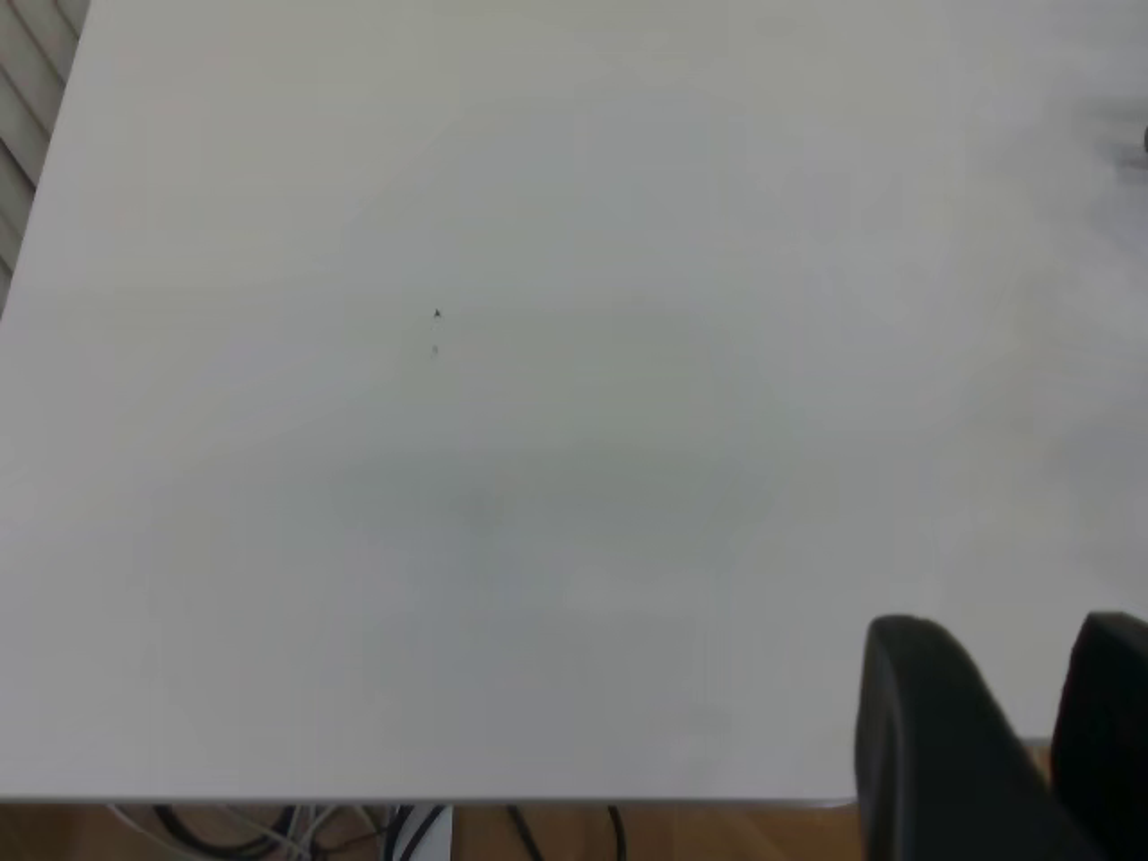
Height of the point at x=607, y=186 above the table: 0.000 m.
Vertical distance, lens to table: 0.468 m.
